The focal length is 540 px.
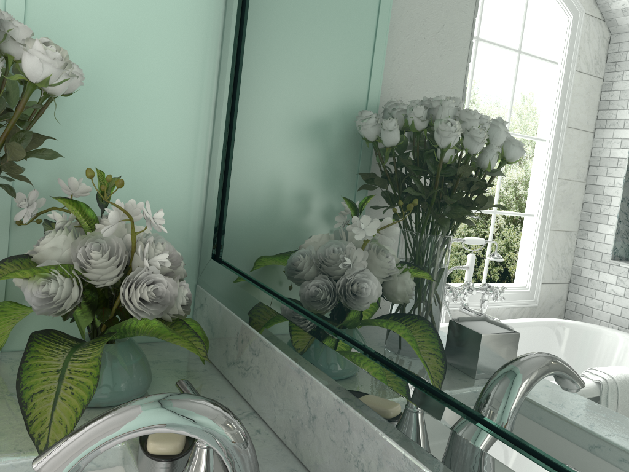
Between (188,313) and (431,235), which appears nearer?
(431,235)

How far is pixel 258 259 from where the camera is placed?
39.3 inches

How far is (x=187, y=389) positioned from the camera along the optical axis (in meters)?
0.73

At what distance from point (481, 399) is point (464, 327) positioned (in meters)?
0.07

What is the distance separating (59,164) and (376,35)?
70cm

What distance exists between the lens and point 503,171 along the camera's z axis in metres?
0.53

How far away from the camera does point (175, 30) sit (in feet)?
3.78

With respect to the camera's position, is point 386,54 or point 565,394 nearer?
point 565,394

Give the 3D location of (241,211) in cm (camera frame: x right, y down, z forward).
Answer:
(-15, 0, 108)

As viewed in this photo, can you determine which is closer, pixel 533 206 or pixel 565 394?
pixel 565 394

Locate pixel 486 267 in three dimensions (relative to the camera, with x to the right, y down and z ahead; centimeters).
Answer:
(17, 5, 54)

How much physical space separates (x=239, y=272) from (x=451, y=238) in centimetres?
58

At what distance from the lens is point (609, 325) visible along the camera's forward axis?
0.43 metres

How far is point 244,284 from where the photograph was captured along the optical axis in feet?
3.33

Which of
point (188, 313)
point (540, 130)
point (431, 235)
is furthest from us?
point (188, 313)

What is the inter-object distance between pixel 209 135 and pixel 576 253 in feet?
2.99

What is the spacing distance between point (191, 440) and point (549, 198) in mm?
582

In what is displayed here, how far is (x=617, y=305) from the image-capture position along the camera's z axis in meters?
0.43

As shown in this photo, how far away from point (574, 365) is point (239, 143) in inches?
31.6

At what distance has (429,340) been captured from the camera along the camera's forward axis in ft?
1.98

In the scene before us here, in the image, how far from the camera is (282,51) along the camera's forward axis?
0.97 m

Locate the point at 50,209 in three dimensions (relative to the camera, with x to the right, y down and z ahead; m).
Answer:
(-0.48, -0.01, 0.99)

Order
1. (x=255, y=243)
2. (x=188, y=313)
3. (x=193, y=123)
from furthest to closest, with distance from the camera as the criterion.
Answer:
(x=193, y=123)
(x=255, y=243)
(x=188, y=313)
